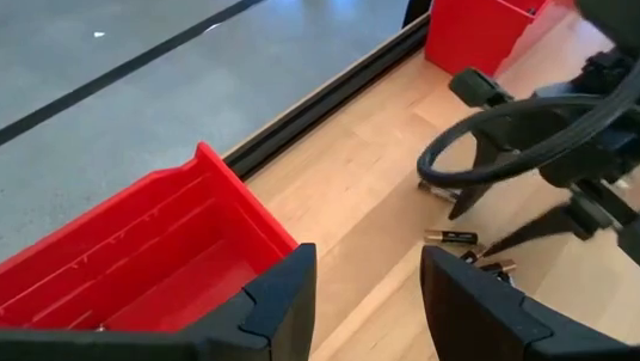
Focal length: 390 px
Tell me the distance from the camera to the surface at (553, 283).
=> 30 cm
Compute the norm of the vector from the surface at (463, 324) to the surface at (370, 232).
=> 25 cm
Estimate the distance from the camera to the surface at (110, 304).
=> 27 cm
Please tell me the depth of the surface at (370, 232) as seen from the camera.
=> 33 cm
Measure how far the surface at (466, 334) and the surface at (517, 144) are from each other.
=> 22 cm
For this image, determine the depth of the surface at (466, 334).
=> 7 cm
